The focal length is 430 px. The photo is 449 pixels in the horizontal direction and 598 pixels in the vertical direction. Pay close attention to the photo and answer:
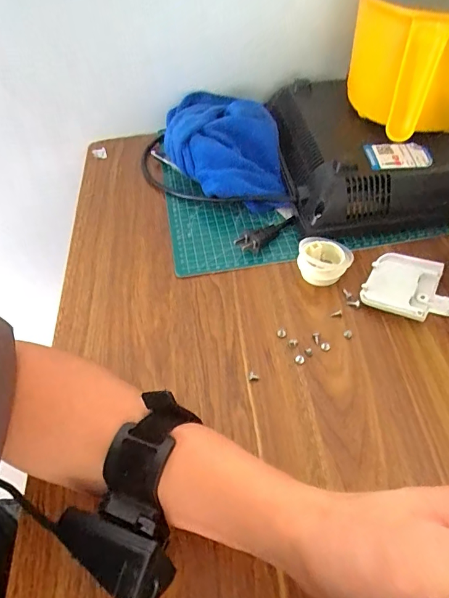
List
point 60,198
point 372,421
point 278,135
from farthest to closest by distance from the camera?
1. point 60,198
2. point 278,135
3. point 372,421

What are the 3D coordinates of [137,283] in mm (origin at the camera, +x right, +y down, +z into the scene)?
(-86, -15, 429)

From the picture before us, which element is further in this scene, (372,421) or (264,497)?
(372,421)

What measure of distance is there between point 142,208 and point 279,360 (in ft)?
0.838

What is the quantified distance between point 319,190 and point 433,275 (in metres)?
0.139

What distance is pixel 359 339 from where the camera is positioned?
38.2 cm

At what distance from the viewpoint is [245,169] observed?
0.490m

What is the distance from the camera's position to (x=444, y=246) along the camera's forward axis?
1.477 ft

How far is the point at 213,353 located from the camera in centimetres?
37.8

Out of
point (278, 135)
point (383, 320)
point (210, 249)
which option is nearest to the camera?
point (383, 320)

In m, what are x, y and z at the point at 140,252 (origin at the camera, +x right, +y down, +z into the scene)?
(-0.091, -0.050, 0.465)

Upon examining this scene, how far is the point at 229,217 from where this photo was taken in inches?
19.15

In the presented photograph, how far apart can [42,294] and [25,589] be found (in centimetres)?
79.8

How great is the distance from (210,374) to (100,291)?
5.72 inches

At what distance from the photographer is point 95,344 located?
402 millimetres

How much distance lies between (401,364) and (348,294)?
0.272 ft

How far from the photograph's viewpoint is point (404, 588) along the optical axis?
0.512 ft

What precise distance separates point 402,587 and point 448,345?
261mm

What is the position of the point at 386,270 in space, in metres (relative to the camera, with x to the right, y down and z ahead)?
(0.159, -0.028, 0.424)

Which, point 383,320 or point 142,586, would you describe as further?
point 383,320

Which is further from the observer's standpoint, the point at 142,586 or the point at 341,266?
the point at 341,266

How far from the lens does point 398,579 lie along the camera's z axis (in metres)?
0.157

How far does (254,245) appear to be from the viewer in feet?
1.473
